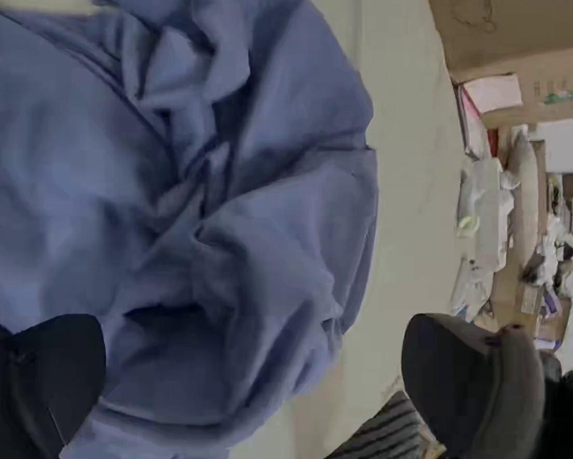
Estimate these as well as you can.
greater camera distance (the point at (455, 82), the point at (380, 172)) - the point at (455, 82)
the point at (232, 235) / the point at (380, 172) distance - 22.8 centimetres
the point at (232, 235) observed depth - 11.9 centimetres
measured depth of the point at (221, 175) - 14.2 centimetres
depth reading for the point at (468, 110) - 61.0 centimetres
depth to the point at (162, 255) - 13.5 centimetres
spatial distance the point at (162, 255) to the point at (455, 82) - 72.8 centimetres
